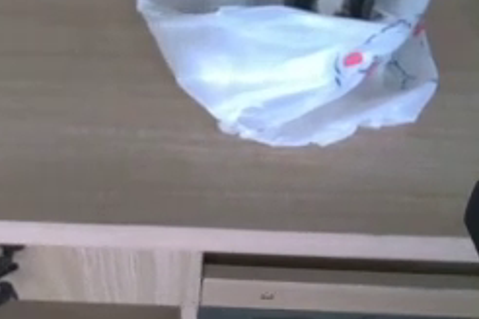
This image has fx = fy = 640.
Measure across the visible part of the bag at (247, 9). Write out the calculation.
Real span ≈ 21.2 cm
Edges: (139, 9), (423, 9)
Span in pixels = 423 − 139 = 284 px
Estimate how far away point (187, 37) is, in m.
0.447
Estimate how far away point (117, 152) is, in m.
0.468
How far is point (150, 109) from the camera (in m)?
0.492
